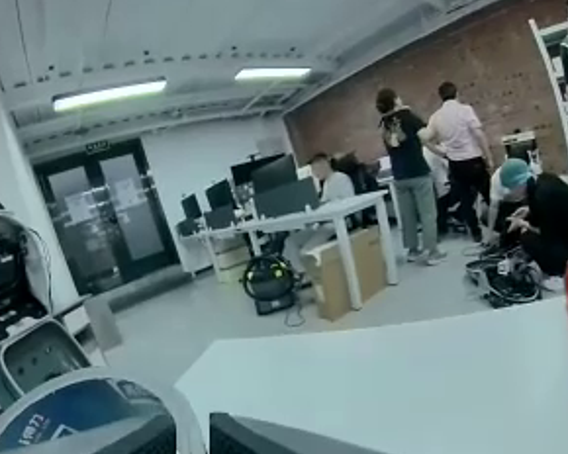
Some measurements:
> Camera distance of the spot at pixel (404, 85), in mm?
~4323 mm.
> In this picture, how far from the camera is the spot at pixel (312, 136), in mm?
~5619 mm.
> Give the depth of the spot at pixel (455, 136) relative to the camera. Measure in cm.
~286.5 cm.
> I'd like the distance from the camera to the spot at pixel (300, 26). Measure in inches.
~142.3 in.
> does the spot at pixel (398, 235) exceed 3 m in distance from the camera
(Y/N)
Y.
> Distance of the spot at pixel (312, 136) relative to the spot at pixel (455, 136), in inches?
~121.1 in.
